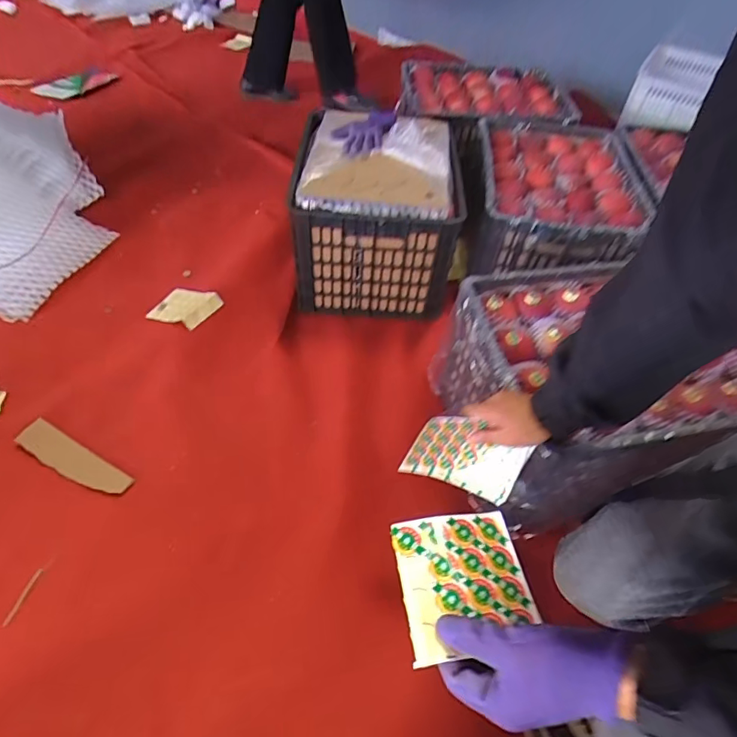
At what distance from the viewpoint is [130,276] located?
126.5 cm

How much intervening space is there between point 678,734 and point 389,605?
0.544m

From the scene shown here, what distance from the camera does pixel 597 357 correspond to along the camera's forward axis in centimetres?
54.7

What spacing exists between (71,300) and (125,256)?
20.5 centimetres

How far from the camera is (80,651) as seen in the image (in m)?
0.727

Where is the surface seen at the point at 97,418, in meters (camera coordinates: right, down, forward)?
(-0.539, 0.099, 0.955)

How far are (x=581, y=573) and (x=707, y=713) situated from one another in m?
0.319

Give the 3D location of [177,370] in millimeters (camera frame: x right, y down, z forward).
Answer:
(-406, 4, 1022)

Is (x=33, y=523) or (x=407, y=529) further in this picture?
(x=33, y=523)

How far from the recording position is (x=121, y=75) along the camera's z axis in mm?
2129

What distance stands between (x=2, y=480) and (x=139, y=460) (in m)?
0.255

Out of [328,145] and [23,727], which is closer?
[23,727]

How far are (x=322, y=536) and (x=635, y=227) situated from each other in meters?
0.929

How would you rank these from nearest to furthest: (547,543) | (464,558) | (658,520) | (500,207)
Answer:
(464,558), (658,520), (547,543), (500,207)

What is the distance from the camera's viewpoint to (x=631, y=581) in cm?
55.1

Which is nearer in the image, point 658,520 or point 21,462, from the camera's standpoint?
point 658,520

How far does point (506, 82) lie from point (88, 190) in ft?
4.424

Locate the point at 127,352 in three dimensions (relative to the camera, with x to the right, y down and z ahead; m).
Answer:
(-0.518, -0.034, 1.029)

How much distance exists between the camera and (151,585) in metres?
0.787

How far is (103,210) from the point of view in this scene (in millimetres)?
1326

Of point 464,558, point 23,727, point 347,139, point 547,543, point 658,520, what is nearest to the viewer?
point 464,558

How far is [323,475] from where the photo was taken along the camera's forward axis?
3.094 feet

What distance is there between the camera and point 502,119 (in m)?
1.434
